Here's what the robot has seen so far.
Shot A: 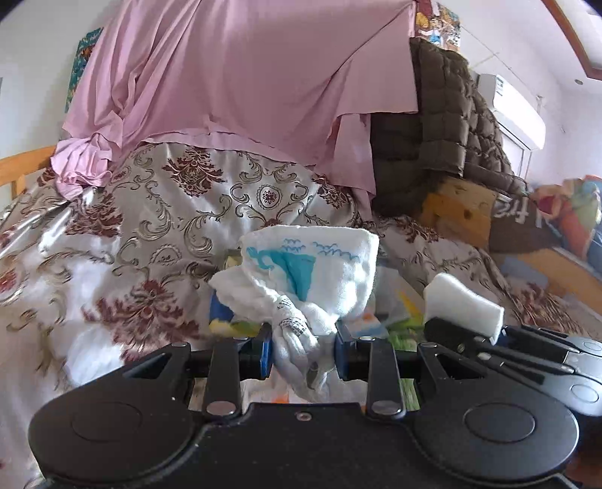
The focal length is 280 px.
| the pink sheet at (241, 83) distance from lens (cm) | 85.6 |
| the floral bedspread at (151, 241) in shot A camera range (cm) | 46.6 |
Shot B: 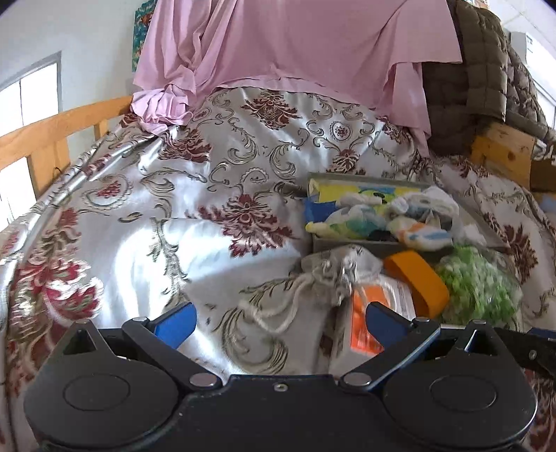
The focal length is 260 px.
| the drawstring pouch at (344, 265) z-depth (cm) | 22.3 |
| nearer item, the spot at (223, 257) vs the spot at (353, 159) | spot at (223, 257) |
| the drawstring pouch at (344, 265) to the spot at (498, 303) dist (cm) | 22.8 |
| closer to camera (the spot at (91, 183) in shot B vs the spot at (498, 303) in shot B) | spot at (498, 303) in shot B |
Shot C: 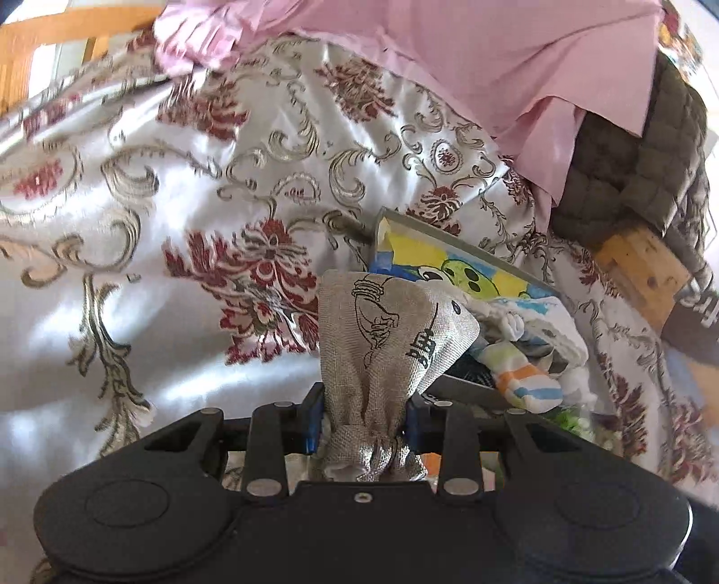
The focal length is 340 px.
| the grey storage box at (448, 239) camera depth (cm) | 47.0 |
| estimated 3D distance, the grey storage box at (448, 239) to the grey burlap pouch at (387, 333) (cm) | 36.5 |
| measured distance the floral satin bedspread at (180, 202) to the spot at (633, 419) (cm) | 60.6 |
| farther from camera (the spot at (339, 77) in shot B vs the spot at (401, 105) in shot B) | spot at (339, 77) in shot B |
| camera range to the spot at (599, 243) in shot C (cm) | 66.5 |
